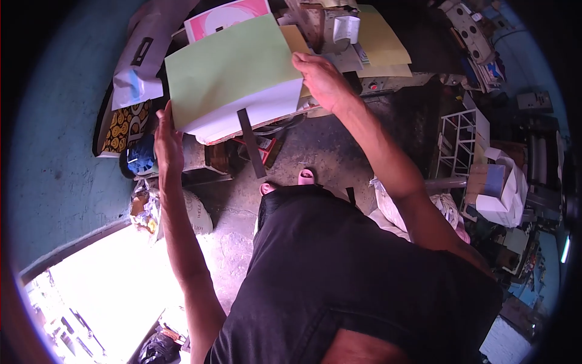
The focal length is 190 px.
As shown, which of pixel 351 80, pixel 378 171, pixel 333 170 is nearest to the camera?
pixel 378 171

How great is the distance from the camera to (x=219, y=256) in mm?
1581

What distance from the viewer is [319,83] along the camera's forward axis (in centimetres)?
24.9

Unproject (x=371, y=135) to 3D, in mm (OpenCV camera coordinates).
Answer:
(131, -96, 282)

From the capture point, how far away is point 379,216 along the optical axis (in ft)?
4.697

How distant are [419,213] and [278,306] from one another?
0.269m

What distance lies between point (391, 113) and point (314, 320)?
1951 mm

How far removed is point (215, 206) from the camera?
4.981 ft

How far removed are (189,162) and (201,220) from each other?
713 mm

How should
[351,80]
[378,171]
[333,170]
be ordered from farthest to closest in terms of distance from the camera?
[333,170] > [351,80] > [378,171]

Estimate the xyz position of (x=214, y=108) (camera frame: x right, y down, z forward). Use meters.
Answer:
(-0.155, -0.168, 0.318)

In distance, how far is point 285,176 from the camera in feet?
4.883

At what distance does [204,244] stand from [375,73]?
1816 mm

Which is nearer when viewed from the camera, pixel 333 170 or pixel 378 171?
pixel 378 171

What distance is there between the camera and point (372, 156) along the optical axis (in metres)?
0.312

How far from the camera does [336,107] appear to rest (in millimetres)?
275

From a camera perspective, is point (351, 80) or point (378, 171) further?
point (351, 80)

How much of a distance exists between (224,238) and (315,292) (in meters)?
1.545

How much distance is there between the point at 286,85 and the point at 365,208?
4.860 ft

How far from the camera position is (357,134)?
0.296m

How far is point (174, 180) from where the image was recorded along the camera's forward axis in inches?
11.81

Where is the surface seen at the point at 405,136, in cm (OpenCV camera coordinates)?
(115.0, -57.2, 159.6)
